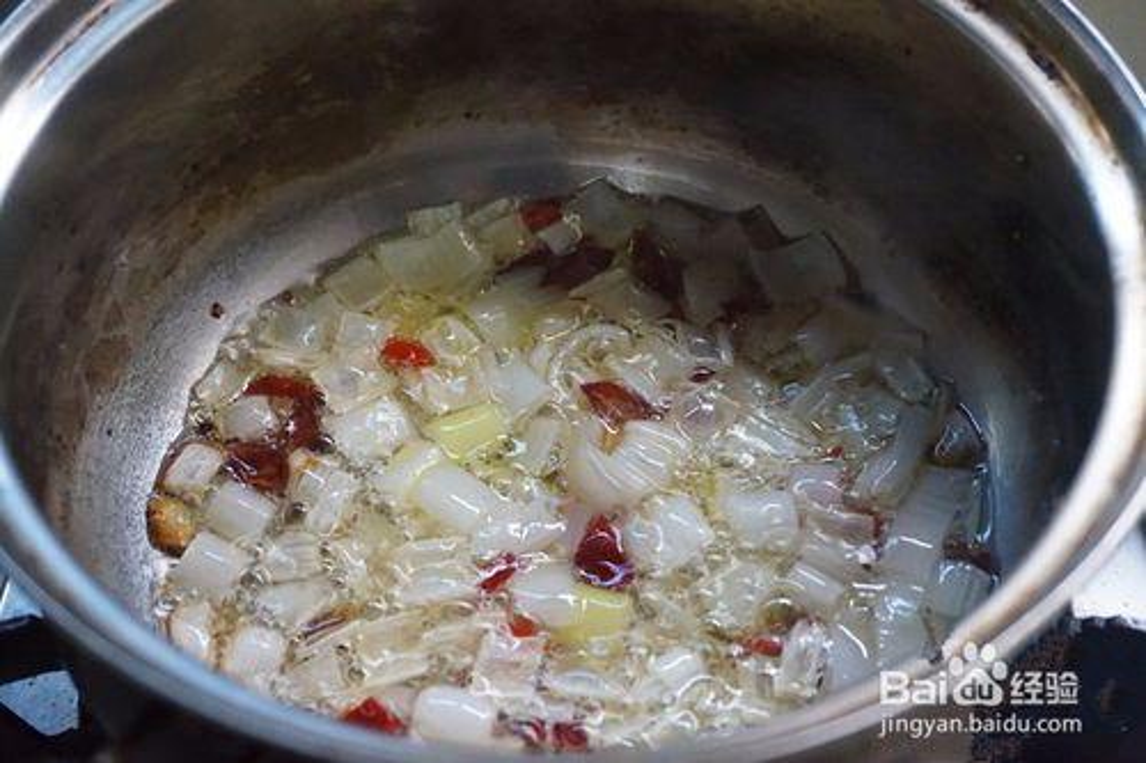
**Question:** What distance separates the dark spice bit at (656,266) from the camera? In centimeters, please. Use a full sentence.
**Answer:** Seen from the camera, the dark spice bit at (656,266) lies at a depth of 36.6 centimeters.

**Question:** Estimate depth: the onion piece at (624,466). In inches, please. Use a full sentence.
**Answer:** Along the camera's viewing axis, the onion piece at (624,466) is 13.0 inches out.

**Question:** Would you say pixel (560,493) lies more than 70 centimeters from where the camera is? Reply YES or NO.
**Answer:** NO

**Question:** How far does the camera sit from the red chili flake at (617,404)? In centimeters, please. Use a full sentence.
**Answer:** Along the camera's viewing axis, the red chili flake at (617,404) is 34.2 centimeters out.

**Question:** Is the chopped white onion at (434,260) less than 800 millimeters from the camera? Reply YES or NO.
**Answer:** YES

